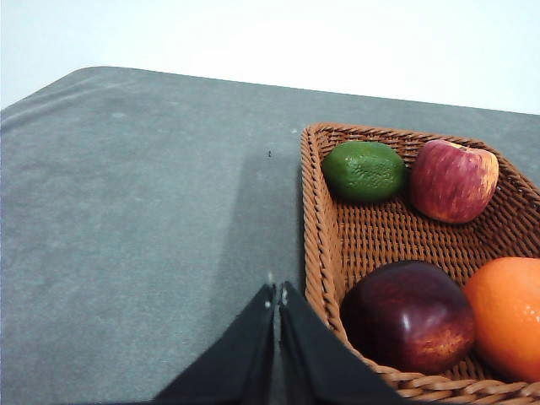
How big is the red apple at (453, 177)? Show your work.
Real size ~ 6.7 cm
Opposite edges: (443, 221), (461, 146)
Size in the image = sqrt((461 - 443)**2 + (221 - 146)**2) = 77 px
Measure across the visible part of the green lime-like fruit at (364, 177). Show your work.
Real size ~ 5.5 cm
Opposite edges: (364, 142), (364, 201)
Size in the image = 201 - 142 = 59 px
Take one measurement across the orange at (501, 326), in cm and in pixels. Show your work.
Real size ~ 6.7 cm
Opposite edges: (501, 258), (501, 373)
Size in the image = 373 - 258 = 115 px
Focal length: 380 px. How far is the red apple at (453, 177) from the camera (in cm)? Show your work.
Depth = focal length * real size / size in the image = 380 * 6.7 / 77 = 33.1 cm
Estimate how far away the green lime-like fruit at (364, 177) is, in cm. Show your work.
Depth = focal length * real size / size in the image = 380 * 5.5 / 59 = 35.4 cm
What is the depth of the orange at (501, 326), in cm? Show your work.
Depth = focal length * real size / size in the image = 380 * 6.7 / 115 = 22.1 cm
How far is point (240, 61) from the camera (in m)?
0.702
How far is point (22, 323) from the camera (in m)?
0.236
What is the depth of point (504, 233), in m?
0.325
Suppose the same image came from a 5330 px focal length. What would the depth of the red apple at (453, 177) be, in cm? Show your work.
Depth = focal length * real size / size in the image = 5330 * 6.7 / 77 = 463.8 cm
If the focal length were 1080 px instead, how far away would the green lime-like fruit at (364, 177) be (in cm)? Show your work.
Depth = focal length * real size / size in the image = 1080 * 5.5 / 59 = 100.7 cm
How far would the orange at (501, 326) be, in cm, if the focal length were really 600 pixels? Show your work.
Depth = focal length * real size / size in the image = 600 * 6.7 / 115 = 35.0 cm
